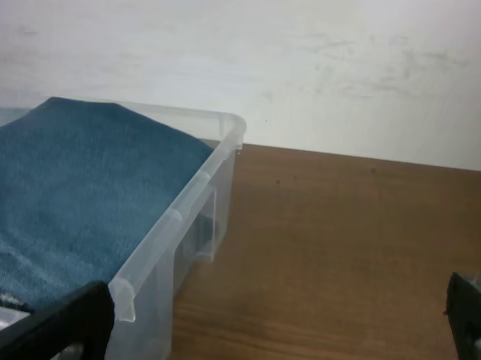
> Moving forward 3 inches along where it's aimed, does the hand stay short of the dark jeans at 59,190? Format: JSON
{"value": true}
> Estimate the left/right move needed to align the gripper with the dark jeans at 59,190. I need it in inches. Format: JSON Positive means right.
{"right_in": -6.6}
